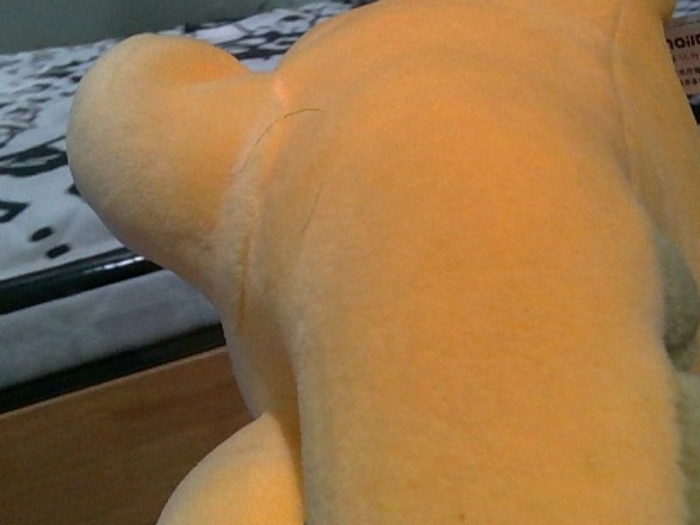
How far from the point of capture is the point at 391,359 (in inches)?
2.52

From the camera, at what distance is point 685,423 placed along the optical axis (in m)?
0.063

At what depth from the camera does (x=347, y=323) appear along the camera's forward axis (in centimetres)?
6.8

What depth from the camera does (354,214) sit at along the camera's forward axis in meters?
0.073

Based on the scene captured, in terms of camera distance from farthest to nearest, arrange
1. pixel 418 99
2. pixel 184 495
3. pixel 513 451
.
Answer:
1. pixel 184 495
2. pixel 418 99
3. pixel 513 451

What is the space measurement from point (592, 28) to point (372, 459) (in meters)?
0.107

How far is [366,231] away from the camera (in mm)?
71

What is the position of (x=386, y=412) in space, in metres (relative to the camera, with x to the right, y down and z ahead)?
(0.003, 0.014, 0.063)

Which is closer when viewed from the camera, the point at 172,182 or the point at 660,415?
the point at 660,415

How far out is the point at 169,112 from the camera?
11.6cm

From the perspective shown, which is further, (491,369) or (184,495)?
(184,495)

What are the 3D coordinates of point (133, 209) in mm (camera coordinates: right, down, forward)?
(-36, -9, 115)

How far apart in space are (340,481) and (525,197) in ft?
0.109

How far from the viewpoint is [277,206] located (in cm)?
9.4

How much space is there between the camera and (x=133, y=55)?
12.7 cm

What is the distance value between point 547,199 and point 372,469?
0.103 ft

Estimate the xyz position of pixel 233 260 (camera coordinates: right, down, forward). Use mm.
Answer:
(-18, 0, 106)

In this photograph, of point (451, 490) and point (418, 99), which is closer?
point (451, 490)

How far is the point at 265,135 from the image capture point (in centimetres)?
10.6

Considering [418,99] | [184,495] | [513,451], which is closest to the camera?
[513,451]

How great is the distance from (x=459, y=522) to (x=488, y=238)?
26mm
